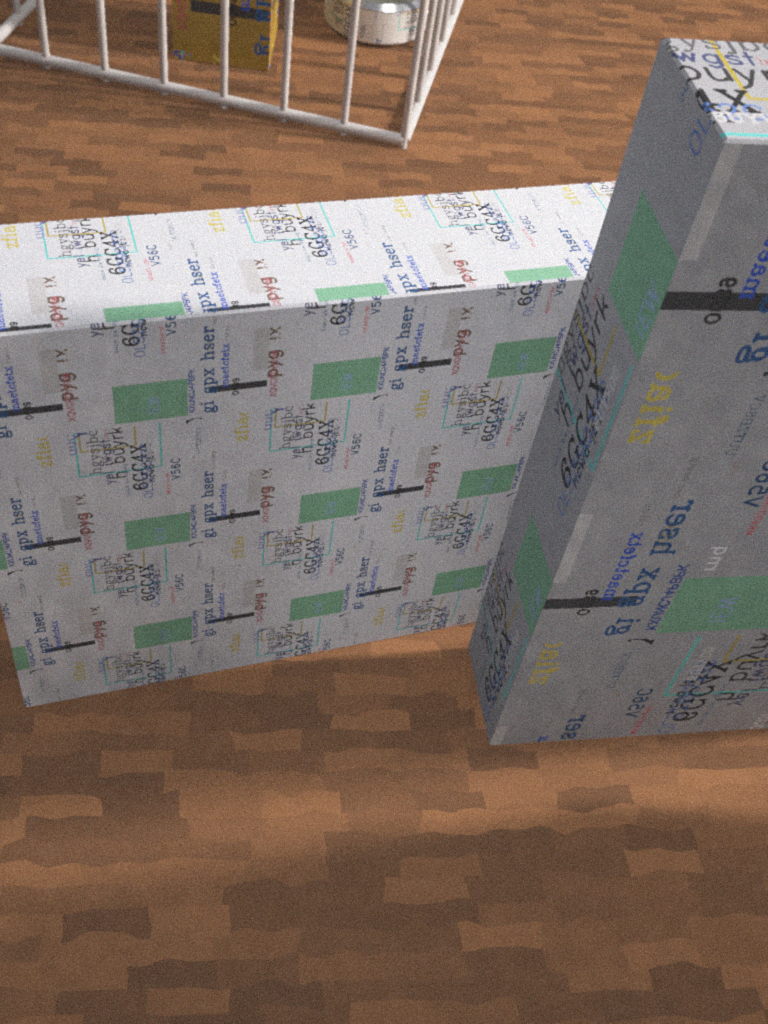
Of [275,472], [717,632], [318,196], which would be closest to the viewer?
[275,472]

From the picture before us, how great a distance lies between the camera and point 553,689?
45.0 centimetres

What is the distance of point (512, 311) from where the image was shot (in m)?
0.373

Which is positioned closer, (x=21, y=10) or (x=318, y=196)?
(x=318, y=196)

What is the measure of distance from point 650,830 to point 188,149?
54.8cm

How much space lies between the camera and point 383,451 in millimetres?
409

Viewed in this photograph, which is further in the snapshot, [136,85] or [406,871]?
[136,85]

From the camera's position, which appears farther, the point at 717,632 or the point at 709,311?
the point at 717,632

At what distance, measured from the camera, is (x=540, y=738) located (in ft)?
1.581

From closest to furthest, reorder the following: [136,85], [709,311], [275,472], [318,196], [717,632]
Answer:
[709,311]
[275,472]
[717,632]
[318,196]
[136,85]

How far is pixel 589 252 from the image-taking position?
1.251 ft

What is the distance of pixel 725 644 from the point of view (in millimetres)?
441

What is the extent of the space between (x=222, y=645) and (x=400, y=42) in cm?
61.2

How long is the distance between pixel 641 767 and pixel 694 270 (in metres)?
0.263

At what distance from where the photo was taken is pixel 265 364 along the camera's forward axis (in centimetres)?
35.8

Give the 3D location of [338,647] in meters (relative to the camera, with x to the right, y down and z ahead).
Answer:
(-0.021, 0.062, 0.504)

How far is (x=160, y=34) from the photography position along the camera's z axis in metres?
0.769

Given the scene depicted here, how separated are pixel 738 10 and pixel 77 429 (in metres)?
0.913

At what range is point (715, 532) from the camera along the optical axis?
38.2 cm

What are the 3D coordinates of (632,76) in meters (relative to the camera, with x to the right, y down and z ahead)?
(0.207, -0.363, 0.913)

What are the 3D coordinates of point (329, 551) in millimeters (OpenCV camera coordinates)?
(-22, 16, 446)

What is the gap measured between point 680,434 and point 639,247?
6.2 centimetres

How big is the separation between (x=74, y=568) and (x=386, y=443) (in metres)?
0.125
